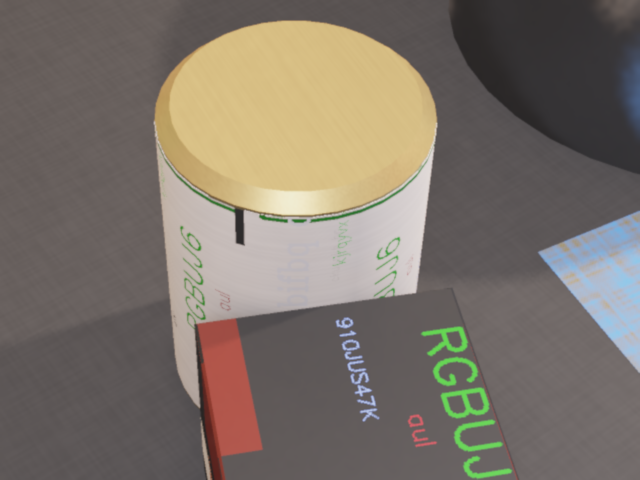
Need the camera-distance difference: the spot at pixel 356,28 minus the spot at pixel 252,367. Measure in inches. No need to be exact. Format: JSON Answer: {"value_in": 8}
is the can at 289,175 more distant from the lens than the spot at pixel 534,286
Format: JSON Answer: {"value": false}
Please report the distance between the lens and the spot at pixel 152,105. Measure in inches. No need to be exact. Format: JSON Answer: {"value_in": 20}
Report the depth value at the spot at pixel 328,290. Measure in inches. No need to be exact. Format: JSON Answer: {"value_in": 14}
Need the farther of the spot at pixel 383,151 and the spot at pixel 110,281 from the camera. Format: JSON Answer: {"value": "spot at pixel 110,281"}
Next, the distance between the spot at pixel 110,281 and the spot at pixel 328,290. Measure in inches. No need to be exact. Format: JSON Answer: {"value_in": 5}
What's the length of the vector from the spot at pixel 356,28 to the can at 289,175? Measure in inches. No need to be exact. Format: JSON Answer: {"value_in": 9}
